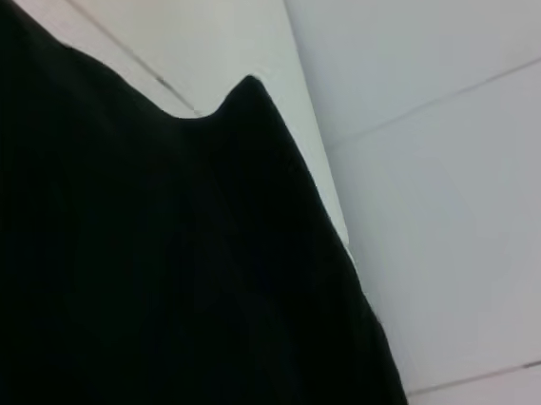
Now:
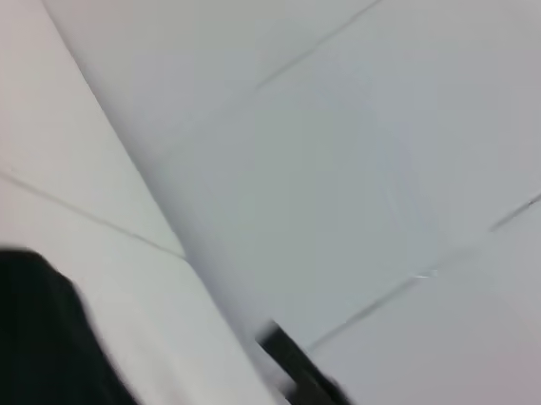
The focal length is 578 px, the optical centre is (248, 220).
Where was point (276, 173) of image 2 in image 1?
[470, 171]
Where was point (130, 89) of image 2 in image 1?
[331, 43]
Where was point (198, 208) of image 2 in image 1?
[368, 187]
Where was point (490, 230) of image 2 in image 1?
out of view
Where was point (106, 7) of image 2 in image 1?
out of view
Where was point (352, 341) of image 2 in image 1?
[507, 387]
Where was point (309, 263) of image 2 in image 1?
[481, 283]
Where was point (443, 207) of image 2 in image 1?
out of view
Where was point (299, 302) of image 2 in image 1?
[456, 323]
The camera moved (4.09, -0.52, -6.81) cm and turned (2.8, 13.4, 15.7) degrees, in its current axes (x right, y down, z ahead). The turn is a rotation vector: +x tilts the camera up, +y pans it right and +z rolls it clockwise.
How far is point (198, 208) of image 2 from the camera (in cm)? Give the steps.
In image 1: (368, 187)
Lens distortion: small
With the camera's turn undone = (368, 187) rotated by (-2.8, -13.4, -15.7) degrees = (223, 203)
Parallax in x = 223 - 198 = 25 px
Pixels from centre = 223 - 248 = -25 px
Depth = (focal length * move right - pixels from centre * move ahead) / parallax = (578 * 4.09 - (-25) * (-6.81)) / 25 = (2364.02 - 170.25) / 25 = 2193.77 / 25 = 87.8 cm
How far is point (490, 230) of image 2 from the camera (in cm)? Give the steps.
In image 1: out of view, so can't triangulate
Depth by eye ~ 77.3 cm
